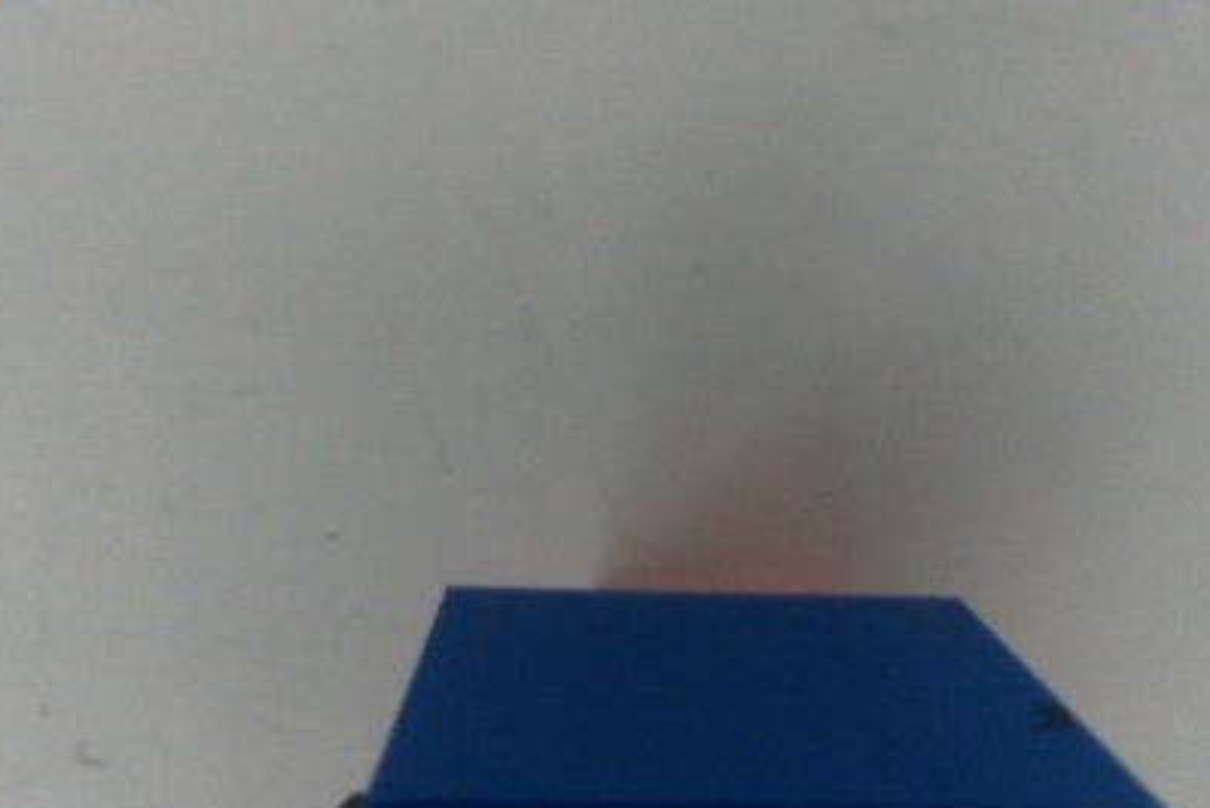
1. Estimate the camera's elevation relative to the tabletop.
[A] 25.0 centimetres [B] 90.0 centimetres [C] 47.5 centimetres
A
